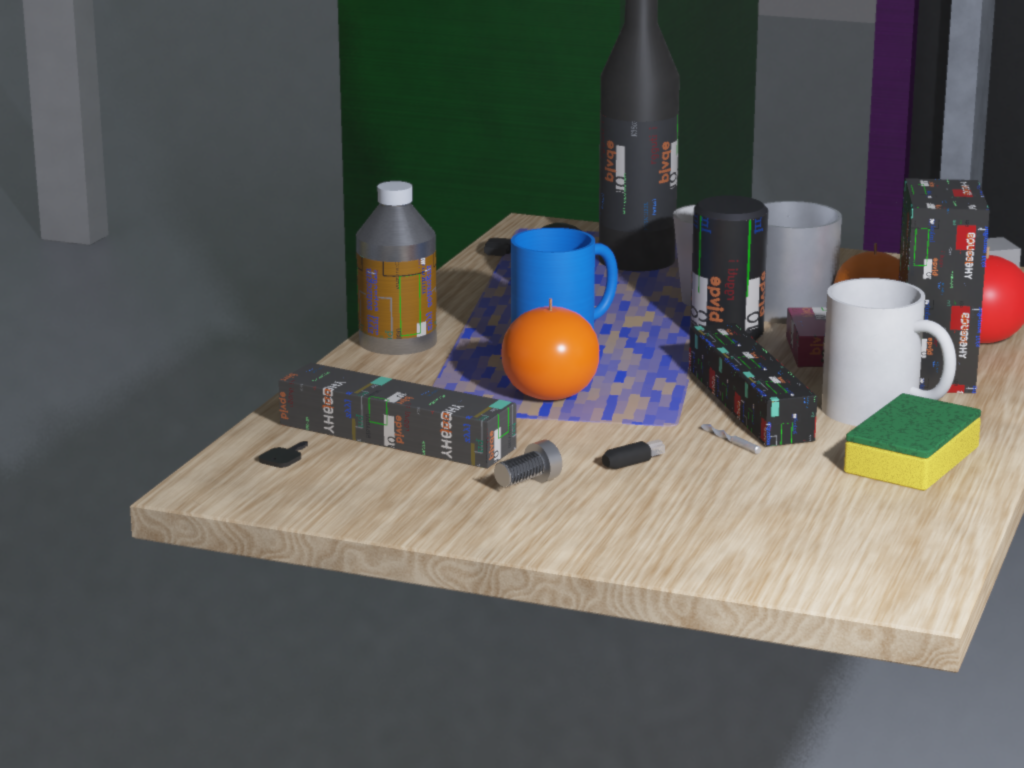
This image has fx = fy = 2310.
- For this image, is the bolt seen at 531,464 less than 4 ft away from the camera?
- no
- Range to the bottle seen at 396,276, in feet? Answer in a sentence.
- The camera sees the bottle seen at 396,276 at a depth of 6.6 ft.
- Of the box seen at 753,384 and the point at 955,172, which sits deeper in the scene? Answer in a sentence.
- When the box seen at 753,384 and the point at 955,172 are compared by camera distance, the farther is the point at 955,172.
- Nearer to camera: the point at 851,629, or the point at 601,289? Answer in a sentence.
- Between the point at 851,629 and the point at 601,289, the one more in the foreground is the point at 851,629.
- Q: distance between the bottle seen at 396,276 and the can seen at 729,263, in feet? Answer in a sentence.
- As the crow flies, the bottle seen at 396,276 to the can seen at 729,263 is 1.0 ft.
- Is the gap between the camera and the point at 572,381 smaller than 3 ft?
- no
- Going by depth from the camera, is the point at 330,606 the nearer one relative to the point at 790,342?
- no
